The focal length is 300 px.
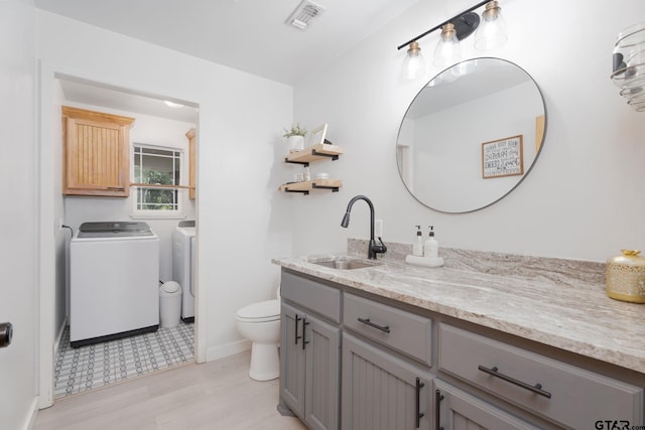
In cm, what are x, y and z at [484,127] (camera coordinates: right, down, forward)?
(82, -44, 152)

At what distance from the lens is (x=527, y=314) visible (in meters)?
0.85

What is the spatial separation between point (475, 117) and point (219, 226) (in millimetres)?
2055

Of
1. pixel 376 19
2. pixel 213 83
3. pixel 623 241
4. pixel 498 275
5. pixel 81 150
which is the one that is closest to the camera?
pixel 623 241

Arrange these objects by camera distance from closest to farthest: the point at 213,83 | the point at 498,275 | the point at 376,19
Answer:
the point at 498,275 → the point at 376,19 → the point at 213,83

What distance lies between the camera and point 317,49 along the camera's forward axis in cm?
235

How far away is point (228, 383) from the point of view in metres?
2.18

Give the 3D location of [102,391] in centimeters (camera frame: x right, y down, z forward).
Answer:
(-151, 121, 206)

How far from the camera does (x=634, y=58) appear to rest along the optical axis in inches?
36.9

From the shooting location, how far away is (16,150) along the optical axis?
57.4 inches

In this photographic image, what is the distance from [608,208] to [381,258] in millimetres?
1126

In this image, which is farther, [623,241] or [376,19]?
[376,19]

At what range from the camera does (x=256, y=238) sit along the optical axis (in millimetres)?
2785

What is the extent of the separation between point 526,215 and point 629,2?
0.84m

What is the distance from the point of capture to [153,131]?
389 cm

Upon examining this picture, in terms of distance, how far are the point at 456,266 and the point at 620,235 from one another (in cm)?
65

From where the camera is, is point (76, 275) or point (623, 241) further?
point (76, 275)

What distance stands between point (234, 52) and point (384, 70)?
1226 mm

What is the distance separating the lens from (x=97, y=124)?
332cm

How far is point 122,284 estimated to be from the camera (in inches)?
112

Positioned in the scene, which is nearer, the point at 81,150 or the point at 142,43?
the point at 142,43

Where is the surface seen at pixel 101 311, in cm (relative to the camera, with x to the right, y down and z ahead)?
(-202, 88, 274)

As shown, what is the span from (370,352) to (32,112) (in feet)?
7.61
